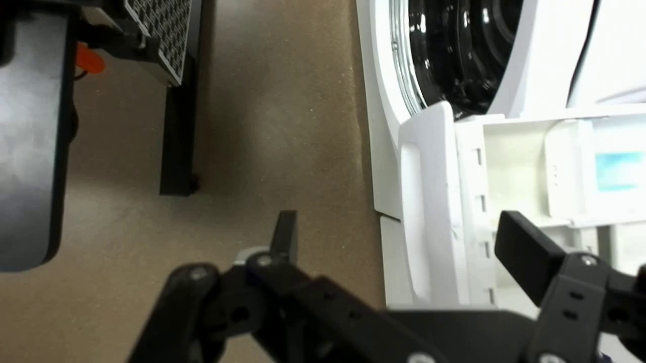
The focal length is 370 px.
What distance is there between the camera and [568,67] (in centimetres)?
27.6

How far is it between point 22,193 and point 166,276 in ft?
2.425

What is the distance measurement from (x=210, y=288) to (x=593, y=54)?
0.308 m

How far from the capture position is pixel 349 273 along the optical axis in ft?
3.227

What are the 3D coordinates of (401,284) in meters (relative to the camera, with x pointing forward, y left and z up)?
(0.821, -0.167, -0.225)

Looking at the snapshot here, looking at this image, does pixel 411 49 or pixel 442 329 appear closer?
pixel 442 329

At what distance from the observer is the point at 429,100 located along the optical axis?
0.587m

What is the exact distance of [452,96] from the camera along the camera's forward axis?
1.906ft

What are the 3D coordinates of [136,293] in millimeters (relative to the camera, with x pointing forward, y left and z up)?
(932, 479, -278)

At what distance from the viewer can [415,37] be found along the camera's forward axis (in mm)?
613

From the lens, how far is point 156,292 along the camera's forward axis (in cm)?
93.7

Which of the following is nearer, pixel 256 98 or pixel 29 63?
pixel 29 63

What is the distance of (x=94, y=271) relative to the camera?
36.19 inches

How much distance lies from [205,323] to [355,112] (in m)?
0.917

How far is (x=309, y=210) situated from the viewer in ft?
3.184

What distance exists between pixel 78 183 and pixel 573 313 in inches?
41.75

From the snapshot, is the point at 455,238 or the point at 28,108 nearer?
the point at 455,238
